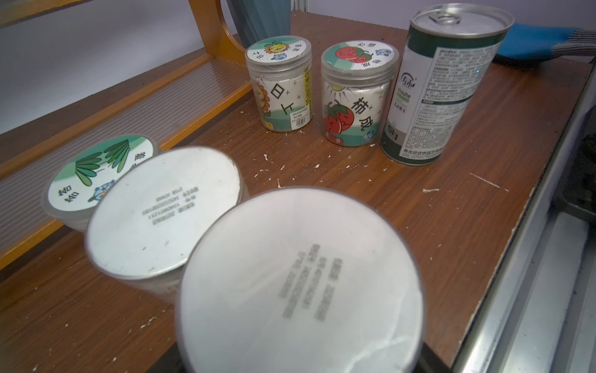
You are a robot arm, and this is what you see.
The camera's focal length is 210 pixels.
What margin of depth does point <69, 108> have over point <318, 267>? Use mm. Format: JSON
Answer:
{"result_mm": 342}
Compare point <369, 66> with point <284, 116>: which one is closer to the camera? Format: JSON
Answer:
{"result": "point <369, 66>"}
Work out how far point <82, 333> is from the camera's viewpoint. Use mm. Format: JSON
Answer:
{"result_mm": 173}
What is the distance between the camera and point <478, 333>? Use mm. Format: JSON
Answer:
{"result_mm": 159}
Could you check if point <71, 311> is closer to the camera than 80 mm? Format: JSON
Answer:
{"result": false}
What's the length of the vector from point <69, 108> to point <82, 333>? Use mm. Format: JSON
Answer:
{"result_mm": 452}
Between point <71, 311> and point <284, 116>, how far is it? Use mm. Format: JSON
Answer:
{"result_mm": 292}
